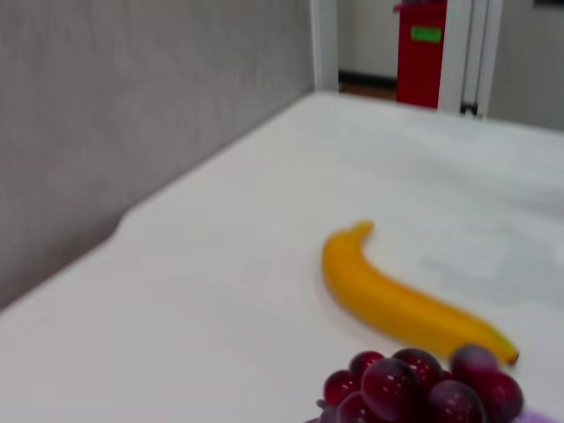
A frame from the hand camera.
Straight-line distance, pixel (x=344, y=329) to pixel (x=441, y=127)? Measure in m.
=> ~0.385 m
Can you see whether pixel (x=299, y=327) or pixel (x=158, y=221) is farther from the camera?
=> pixel (x=158, y=221)
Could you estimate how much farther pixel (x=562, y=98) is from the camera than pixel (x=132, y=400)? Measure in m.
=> ~0.457 m
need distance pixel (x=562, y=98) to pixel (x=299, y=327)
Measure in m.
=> ~0.651 m
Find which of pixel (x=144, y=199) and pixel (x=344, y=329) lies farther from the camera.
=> pixel (x=144, y=199)
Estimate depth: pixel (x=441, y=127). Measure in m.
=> ~0.710 m
